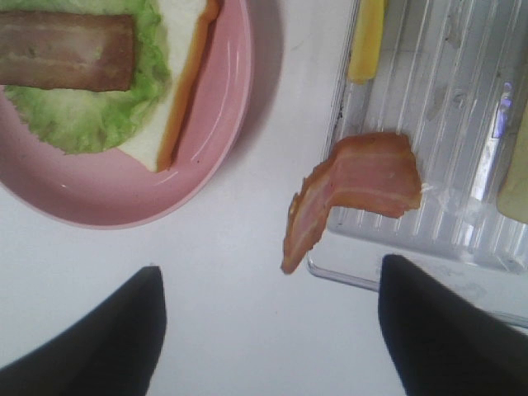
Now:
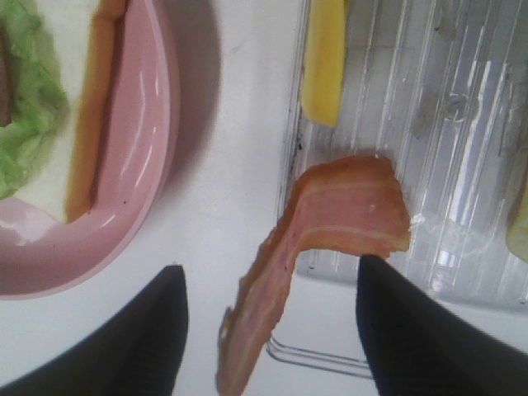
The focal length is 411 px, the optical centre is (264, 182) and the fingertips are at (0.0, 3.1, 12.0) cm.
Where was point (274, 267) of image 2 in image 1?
[319, 193]
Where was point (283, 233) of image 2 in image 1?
[324, 172]
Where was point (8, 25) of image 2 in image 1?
[138, 18]
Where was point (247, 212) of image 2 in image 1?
[292, 176]
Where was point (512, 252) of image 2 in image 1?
[501, 212]
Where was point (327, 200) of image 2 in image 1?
[357, 166]
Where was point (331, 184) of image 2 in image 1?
[361, 152]
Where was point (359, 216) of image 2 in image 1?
[381, 181]
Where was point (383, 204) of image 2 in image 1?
[400, 171]
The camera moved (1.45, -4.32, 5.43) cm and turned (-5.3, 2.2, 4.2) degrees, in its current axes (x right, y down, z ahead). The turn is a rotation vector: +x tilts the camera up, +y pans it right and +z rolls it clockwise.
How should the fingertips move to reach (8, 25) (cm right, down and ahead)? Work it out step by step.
Match in image 1: (138, 18)
Lens distortion: small
With the camera's turn undone = (138, 18) rotated by (5.3, -2.2, -4.2) degrees = (101, -19)
Parallax in x = 101 - 8 = 93 px
Pixels from centre = 101 - 264 = -163 px
Depth = (focal length * move right - pixels from centre * move ahead) / parallax = (411 * 1.45 - (-163) * 5.43) / 93 = (595.95 - (-885.09)) / 93 = 1481.04 / 93 = 15.9 cm
Right of the camera = (x - centre x) * depth / focal length = (8 - 264) * 15.9 / 411 = -9.9 cm
Down from the camera = (y - centre y) * depth / focal length = (25 - 182) * 15.9 / 411 = -6.1 cm
From the fingertips = (right, down, depth) - fingertips = (-9.9, -6.1, 15.9) - (0.0, 3.1, 12.0) = (-9.9, -9.2, 3.9) cm
Between the fingers? no
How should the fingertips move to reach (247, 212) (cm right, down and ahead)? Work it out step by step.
Match in image 1: (292, 176)
Lens distortion: small
With the camera's turn undone = (292, 176) rotated by (5.3, -2.2, -4.2) degrees = (274, 136)
Parallax in y = 136 - 212 = -76 px
Pixels from centre = 136 - 182 = -46 px
Depth = (focal length * move down - pixels from centre * move ahead) / parallax = (411 * (-4.32) - (-46) * 5.43) / (-76) = (-1775.52 - (-249.78)) / (-76) = -1525.74 / (-76) = 20.1 cm
Right of the camera = (x - centre x) * depth / focal length = (247 - 264) * 20.1 / 411 = -0.8 cm
Down from the camera = (y - centre y) * depth / focal length = (212 - 182) * 20.1 / 411 = 1.5 cm
From the fingertips = (right, down, depth) - fingertips = (-0.8, 1.5, 20.1) - (0.0, 3.1, 12.0) = (-0.8, -1.6, 8.1) cm
Between the fingers? no
